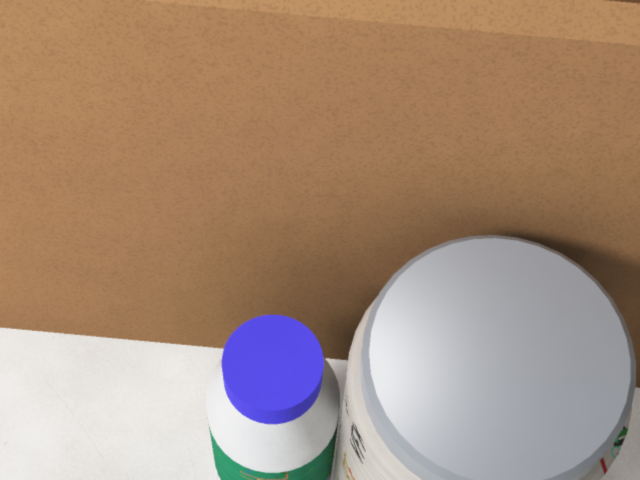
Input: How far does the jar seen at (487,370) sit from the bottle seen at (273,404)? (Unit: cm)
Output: 6
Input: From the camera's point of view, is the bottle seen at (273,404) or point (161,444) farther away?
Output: point (161,444)
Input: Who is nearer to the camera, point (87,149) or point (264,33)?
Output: point (264,33)
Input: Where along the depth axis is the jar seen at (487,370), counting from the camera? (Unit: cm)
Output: 37
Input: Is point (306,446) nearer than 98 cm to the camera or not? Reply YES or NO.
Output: YES.
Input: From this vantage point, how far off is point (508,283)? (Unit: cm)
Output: 38
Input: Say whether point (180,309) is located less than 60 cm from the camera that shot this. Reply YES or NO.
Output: YES.
